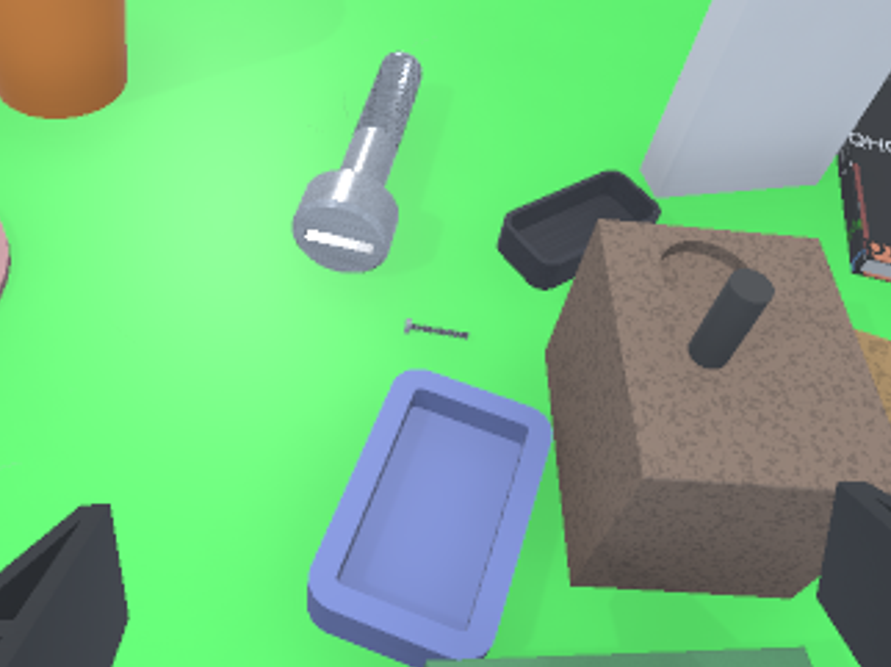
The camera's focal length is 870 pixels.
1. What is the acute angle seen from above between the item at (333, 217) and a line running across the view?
around 80 deg
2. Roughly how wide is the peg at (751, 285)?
around 12mm
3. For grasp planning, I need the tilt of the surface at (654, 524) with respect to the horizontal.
around 90 deg
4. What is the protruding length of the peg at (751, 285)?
around 29mm
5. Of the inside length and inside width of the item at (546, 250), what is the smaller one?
around 28mm
